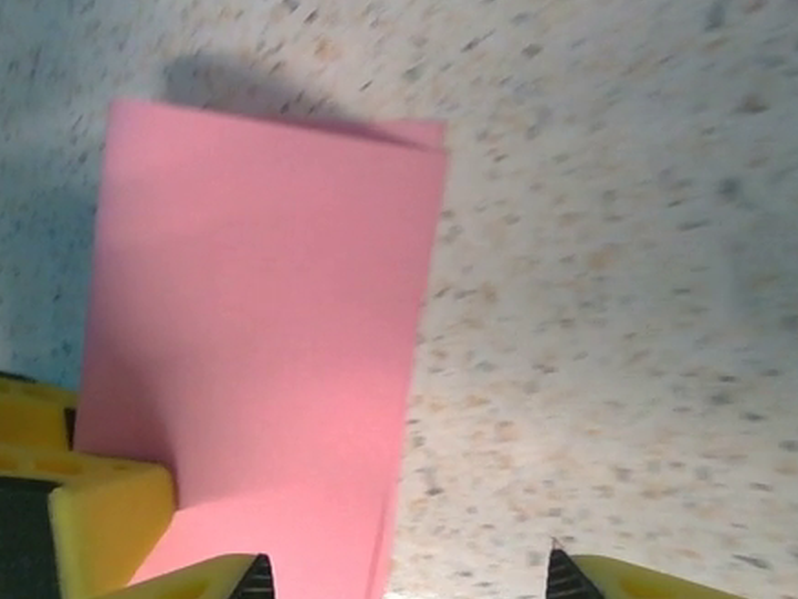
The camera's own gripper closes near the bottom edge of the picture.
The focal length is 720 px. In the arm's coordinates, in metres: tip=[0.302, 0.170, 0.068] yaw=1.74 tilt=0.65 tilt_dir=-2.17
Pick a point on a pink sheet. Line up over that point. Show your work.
Pink sheet: at (262, 249)
Spot straight below the gripper: (555, 485)
Gap right in the picture ~ -0.069 m
Gap up in the picture ~ 0.051 m
Picture right, in the arm's axes = (cos(yaw), sin(yaw)) = (cos(1.74), sin(1.74)) = (-0.168, 0.986)
Picture up, in the arm's axes = (-sin(yaw), cos(yaw)) = (-0.986, -0.168)
Move = gap right * picture right + gap up * picture up = -0.069 * (-0.168, 0.986) + 0.051 * (-0.986, -0.168) = (-0.039, -0.077) m
Target = tip + move = (0.302, 0.170) + (-0.039, -0.077) = (0.263, 0.093) m
Distance to move = sqrt((-0.039)**2 + (-0.077)**2) = 0.086 m
Lined up before the move (within 0.02 m)? 0.086 >= 0.02, so no
